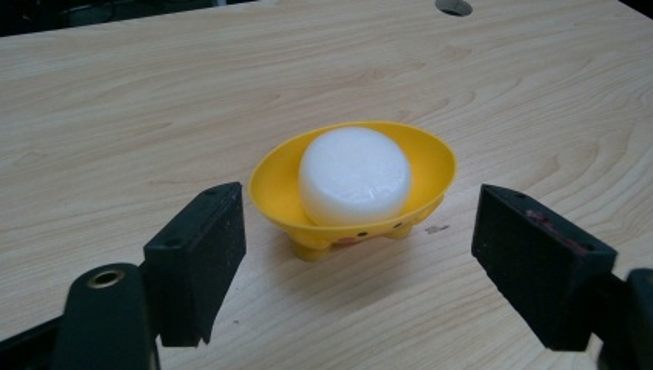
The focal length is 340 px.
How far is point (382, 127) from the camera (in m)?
0.223
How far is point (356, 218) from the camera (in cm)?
17.8
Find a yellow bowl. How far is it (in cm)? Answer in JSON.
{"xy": [431, 165], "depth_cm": 21.9}
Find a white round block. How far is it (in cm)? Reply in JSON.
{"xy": [354, 173], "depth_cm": 18.5}
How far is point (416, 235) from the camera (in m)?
0.238
